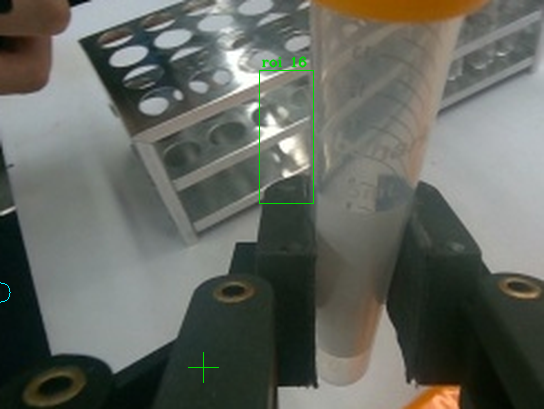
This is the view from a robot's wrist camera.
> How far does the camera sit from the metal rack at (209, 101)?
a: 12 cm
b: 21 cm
b
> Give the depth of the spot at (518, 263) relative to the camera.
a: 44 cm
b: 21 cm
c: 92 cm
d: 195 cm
b
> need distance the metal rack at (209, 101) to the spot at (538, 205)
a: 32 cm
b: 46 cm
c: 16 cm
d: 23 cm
c
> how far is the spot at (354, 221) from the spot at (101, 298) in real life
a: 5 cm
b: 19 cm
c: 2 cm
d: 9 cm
b
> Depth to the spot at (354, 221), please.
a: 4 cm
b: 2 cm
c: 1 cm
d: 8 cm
d
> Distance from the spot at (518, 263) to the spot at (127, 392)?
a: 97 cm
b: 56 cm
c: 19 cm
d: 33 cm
c
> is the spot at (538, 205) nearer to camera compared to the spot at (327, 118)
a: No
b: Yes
a
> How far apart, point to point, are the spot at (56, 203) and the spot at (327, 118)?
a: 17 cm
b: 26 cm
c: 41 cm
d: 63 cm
b
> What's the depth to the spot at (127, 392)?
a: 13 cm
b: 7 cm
b
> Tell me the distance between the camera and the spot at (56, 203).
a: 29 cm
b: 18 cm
a
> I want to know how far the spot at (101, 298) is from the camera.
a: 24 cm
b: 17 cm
a
